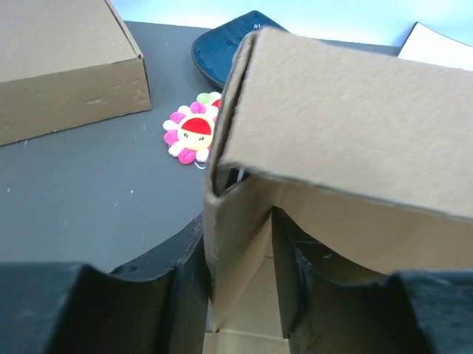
Q: What is the current distance between the fingertips and the box @ (72,71)? No need to be exact.
A: Approximately 226 mm.
